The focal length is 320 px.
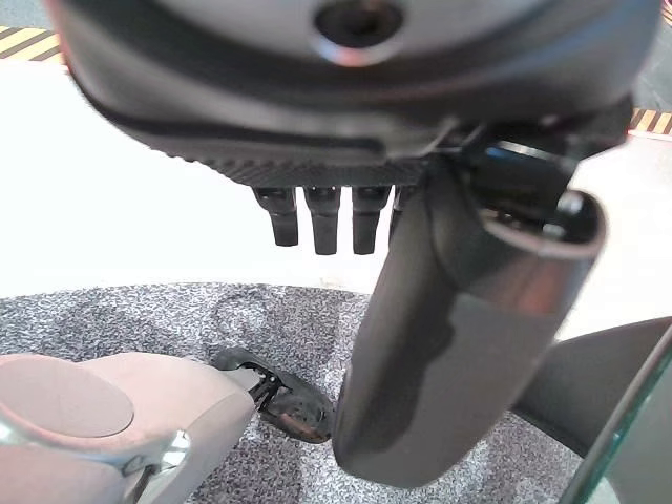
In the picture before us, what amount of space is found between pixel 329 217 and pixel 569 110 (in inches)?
4.66

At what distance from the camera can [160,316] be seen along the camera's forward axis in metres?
0.442

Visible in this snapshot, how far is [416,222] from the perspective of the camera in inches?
2.40

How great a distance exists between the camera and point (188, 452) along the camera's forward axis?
18.4 centimetres

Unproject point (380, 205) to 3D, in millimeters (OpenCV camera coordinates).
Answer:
(13, -27, 142)

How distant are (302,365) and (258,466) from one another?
0.136 metres

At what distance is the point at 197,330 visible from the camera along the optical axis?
446mm

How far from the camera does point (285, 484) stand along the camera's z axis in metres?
0.415

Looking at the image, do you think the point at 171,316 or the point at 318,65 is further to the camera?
the point at 171,316

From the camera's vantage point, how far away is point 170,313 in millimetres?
445

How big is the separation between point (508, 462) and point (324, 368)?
0.314m

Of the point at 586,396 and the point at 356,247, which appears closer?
the point at 356,247

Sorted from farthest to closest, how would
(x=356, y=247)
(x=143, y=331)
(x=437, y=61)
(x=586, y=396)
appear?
(x=143, y=331) > (x=586, y=396) > (x=356, y=247) > (x=437, y=61)

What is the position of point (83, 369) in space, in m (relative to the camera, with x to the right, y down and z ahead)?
(-0.139, 0.054, 0.164)

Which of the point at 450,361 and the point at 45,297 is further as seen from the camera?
the point at 45,297

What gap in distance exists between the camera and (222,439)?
0.230 m

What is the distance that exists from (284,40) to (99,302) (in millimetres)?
519

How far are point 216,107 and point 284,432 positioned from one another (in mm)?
458

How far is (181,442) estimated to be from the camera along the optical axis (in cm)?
18.0

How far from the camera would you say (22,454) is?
0.362 feet

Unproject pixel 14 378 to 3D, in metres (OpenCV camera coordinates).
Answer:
(-0.139, 0.047, 0.128)

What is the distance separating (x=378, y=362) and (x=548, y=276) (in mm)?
37

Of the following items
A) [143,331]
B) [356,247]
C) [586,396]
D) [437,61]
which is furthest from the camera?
[143,331]
